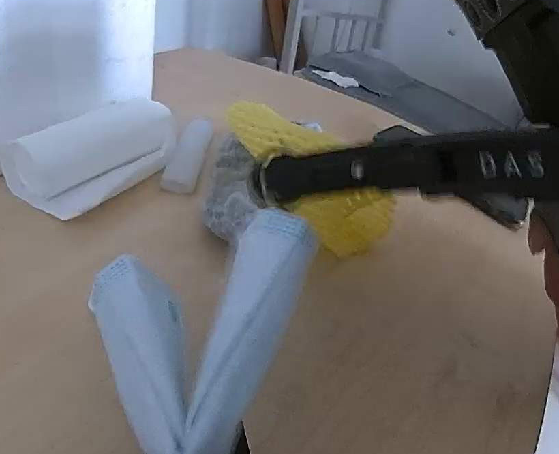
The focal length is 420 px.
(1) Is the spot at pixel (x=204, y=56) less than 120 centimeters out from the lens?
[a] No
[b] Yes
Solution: b
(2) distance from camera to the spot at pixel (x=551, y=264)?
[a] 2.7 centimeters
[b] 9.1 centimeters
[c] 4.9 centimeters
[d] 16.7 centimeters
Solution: d
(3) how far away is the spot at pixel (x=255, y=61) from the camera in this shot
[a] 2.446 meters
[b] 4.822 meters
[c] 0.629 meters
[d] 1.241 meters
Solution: a
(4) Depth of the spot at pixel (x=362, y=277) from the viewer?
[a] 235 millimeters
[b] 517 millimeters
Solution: a
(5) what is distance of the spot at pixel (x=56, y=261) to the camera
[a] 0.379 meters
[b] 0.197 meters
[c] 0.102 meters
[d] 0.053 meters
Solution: b
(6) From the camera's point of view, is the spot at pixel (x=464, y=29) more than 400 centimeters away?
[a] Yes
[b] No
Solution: b
